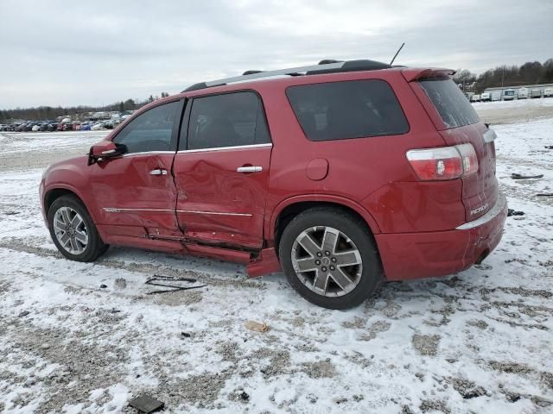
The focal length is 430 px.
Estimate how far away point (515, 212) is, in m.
5.783
